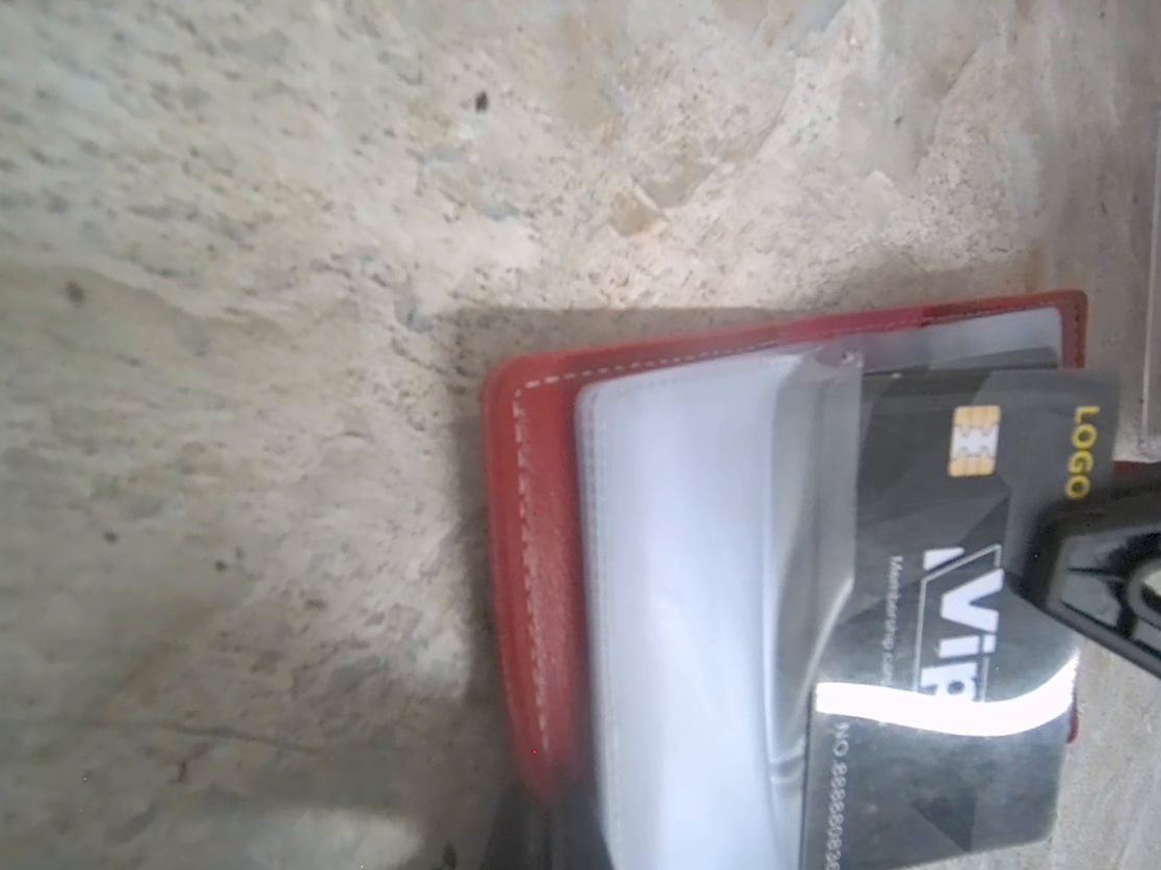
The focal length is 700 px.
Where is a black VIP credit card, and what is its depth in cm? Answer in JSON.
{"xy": [945, 671], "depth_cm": 12.3}
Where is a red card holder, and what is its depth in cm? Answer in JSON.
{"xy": [536, 386], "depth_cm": 8.7}
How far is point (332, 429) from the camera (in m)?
0.075
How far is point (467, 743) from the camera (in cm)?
8.8
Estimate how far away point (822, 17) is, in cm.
11.8
